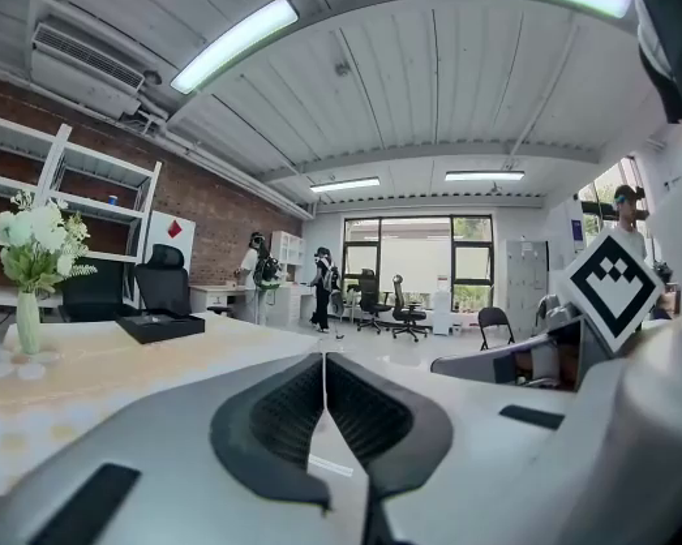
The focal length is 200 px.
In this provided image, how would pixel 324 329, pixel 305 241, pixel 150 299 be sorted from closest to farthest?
pixel 150 299
pixel 324 329
pixel 305 241

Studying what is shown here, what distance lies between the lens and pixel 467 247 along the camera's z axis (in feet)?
13.192

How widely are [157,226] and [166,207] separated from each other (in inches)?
30.44

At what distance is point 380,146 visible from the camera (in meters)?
2.465

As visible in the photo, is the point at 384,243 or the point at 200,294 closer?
the point at 200,294

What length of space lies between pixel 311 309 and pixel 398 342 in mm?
2136

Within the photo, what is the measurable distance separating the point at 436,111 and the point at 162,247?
297.4cm

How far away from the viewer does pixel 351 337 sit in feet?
10.793

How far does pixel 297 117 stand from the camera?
6.305 feet

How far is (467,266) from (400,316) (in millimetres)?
2040

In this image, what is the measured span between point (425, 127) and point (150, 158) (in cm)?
349.2

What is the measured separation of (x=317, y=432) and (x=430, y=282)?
162.04 inches

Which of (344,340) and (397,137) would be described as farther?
(344,340)

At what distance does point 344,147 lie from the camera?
99.83 inches

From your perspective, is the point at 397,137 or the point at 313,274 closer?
the point at 397,137

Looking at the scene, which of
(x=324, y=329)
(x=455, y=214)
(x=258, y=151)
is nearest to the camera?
(x=258, y=151)

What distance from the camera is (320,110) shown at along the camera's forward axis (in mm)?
1814

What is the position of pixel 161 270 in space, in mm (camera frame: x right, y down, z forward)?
(-1342, 7, 1138)

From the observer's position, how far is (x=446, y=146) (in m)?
2.208

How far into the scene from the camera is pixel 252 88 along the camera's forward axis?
1407 millimetres

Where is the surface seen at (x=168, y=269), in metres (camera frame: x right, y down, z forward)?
(-1.341, -0.005, 1.218)

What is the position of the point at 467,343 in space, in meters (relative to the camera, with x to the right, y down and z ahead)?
(2.088, 1.183, 2.932)

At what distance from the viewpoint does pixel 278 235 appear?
3.886m
